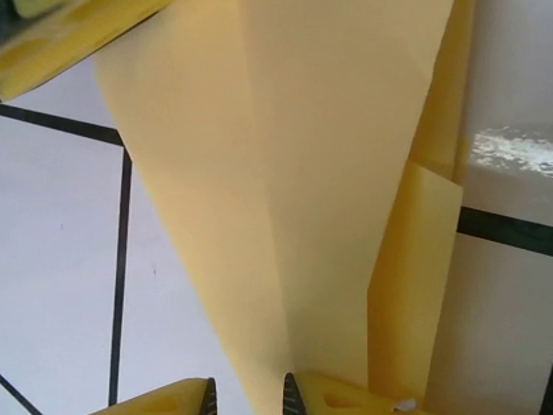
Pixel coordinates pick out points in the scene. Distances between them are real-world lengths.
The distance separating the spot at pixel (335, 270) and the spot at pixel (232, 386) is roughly 0.040 metres.
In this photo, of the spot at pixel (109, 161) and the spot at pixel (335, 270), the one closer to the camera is the spot at pixel (335, 270).
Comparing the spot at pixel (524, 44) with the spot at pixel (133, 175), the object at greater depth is the spot at pixel (133, 175).
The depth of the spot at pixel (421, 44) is 0.080 metres.
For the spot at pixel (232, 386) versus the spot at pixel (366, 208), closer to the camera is the spot at pixel (366, 208).
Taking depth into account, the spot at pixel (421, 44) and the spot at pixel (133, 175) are 0.076 metres apart.
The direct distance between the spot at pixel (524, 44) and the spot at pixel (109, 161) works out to 0.098 metres.
